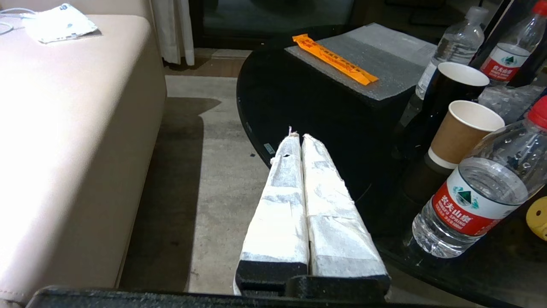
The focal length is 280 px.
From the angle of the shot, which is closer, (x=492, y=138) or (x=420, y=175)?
(x=492, y=138)

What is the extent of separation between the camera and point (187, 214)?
842 mm

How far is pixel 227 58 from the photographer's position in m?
1.570

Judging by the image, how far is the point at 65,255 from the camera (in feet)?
1.187

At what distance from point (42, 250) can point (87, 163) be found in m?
0.141

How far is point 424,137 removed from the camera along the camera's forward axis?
0.531 metres

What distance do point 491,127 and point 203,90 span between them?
1.167m

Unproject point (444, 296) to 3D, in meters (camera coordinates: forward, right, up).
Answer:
(0.741, 0.465, -0.375)

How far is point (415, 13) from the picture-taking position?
5.480ft

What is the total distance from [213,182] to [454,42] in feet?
2.482

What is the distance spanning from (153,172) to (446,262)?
2.869 feet

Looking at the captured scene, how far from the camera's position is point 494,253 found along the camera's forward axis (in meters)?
0.359

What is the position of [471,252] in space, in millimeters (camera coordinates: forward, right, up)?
(356, 258, -123)

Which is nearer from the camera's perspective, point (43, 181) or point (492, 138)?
point (492, 138)

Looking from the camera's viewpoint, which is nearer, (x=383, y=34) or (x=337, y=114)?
(x=337, y=114)

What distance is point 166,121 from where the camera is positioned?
3.739 feet

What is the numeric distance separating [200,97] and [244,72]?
71.7cm

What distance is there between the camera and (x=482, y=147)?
0.267 meters

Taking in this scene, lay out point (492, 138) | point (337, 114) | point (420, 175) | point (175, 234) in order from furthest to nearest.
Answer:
point (175, 234) > point (337, 114) > point (420, 175) > point (492, 138)

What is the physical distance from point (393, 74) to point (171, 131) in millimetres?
824

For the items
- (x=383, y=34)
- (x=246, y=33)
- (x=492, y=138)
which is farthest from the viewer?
(x=246, y=33)

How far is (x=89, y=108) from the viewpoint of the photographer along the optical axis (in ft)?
1.615

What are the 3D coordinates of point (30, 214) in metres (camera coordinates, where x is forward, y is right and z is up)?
(0.345, -0.305, -0.071)
